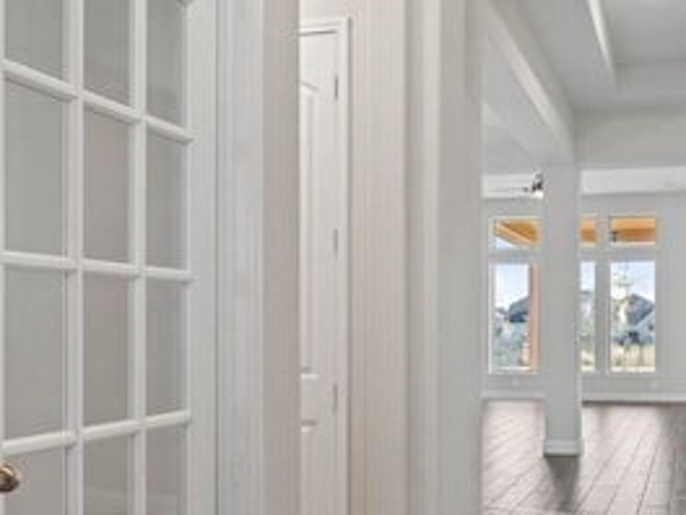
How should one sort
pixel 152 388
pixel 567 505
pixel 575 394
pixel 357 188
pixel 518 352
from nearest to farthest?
pixel 152 388
pixel 357 188
pixel 567 505
pixel 575 394
pixel 518 352

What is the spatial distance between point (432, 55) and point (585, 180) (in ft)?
24.2

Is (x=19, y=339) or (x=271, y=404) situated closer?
(x=19, y=339)

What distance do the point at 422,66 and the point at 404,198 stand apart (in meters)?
0.51

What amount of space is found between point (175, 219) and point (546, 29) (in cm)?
372

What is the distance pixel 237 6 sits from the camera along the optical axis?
2.13 meters

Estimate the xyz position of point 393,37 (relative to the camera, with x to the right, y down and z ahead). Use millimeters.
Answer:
(209, -809, 3040)

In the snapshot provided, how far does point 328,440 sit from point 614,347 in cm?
859

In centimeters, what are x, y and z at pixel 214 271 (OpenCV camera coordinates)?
(-30, 4, 207)

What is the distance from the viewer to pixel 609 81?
5.93 metres

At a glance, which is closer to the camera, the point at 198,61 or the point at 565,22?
the point at 198,61

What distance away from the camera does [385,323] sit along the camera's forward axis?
2995mm

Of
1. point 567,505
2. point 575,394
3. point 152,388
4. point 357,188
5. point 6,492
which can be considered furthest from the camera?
point 575,394

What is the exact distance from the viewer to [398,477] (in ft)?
9.59

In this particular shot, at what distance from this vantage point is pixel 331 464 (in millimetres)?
3120

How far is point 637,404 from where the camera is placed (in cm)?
1018

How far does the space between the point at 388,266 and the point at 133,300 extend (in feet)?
4.23

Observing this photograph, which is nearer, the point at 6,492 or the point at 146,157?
the point at 6,492

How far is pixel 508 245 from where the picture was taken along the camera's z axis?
1152 centimetres

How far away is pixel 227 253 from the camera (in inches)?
81.8

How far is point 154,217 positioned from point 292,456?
729mm

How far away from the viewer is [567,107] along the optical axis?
21.2 ft

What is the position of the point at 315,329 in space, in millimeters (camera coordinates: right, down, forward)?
(-89, 288, 3207)
